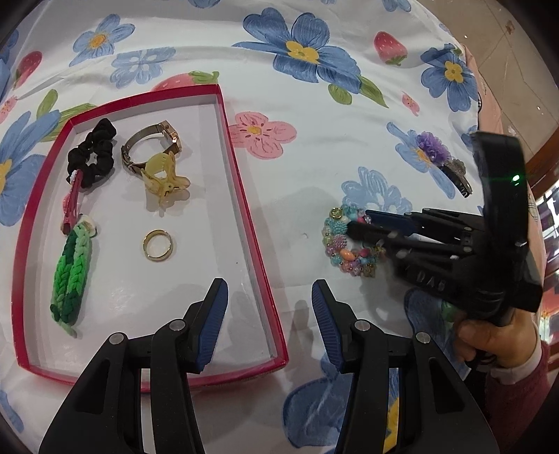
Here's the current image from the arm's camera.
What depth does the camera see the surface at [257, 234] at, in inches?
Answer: 6.4in
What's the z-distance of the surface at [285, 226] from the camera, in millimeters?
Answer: 171mm
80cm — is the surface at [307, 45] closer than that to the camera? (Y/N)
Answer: Y
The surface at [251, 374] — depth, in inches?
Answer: 3.7in
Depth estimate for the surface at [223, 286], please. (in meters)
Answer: 0.110m
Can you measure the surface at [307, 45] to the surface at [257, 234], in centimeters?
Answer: 43.8cm
